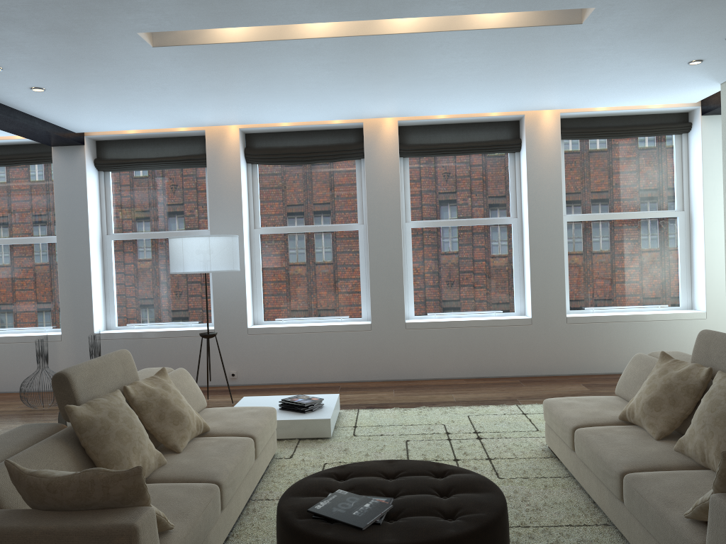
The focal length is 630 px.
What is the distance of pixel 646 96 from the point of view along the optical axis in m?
6.51

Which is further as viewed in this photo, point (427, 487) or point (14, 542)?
point (427, 487)

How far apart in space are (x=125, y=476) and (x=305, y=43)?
10.9 ft

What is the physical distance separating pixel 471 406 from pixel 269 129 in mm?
3927

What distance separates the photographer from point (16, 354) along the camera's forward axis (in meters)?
7.47

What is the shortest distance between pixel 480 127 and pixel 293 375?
3.66 meters

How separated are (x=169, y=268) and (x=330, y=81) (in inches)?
136

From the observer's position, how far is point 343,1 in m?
3.78

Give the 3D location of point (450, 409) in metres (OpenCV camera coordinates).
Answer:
(0.80, 1.27, 5.78)

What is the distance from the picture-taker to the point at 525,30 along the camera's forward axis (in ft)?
14.4

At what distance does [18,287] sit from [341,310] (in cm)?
402

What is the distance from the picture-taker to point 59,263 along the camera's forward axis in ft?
24.3

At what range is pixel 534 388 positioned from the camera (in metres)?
6.61

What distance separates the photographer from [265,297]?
767 centimetres

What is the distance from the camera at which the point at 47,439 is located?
9.28 ft

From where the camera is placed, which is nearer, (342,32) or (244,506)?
(244,506)

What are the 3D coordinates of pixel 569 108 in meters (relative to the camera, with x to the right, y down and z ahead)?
(2.28, -1.80, 6.93)

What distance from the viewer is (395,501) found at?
9.20 ft

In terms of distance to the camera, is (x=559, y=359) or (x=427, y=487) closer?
(x=427, y=487)

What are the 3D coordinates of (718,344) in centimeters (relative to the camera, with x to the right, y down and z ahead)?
(197, 40, 348)

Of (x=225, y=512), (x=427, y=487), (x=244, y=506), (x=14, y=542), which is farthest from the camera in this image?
(x=244, y=506)

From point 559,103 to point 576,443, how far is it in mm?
4144

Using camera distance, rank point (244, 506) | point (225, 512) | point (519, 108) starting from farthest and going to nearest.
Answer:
point (519, 108) → point (244, 506) → point (225, 512)
